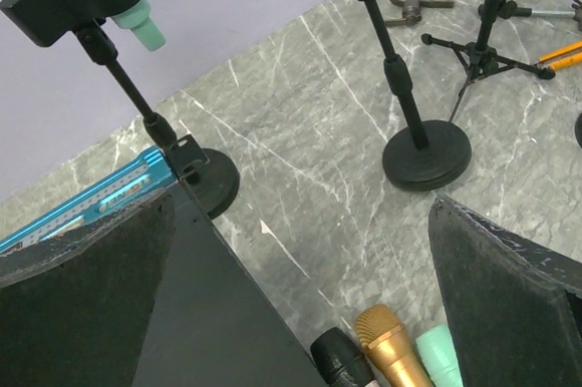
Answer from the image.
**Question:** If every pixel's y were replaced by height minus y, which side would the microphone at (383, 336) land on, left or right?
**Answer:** right

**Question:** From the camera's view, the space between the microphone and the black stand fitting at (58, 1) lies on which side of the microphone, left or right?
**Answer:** left

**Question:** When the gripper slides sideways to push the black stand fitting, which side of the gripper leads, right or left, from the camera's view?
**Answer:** left

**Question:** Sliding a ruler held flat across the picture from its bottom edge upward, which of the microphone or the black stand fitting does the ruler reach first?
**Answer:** the microphone

